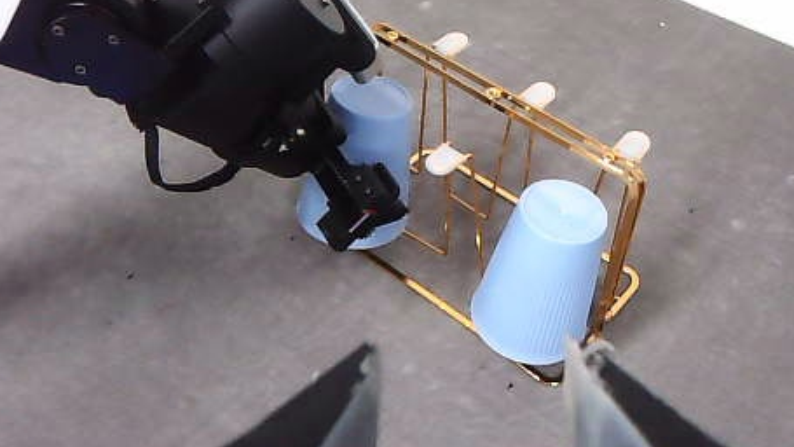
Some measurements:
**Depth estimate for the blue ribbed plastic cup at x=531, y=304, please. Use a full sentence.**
In camera coordinates, the blue ribbed plastic cup at x=531, y=304 has a depth of 487 mm.

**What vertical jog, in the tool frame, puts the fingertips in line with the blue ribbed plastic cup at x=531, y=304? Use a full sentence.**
The TCP, moving up or down in the gripper's own frame to center on the blue ribbed plastic cup at x=531, y=304, needs to go 158 mm down.

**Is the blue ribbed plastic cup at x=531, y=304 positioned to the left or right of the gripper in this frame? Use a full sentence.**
Compared with the jaws, the blue ribbed plastic cup at x=531, y=304 is off to the right.

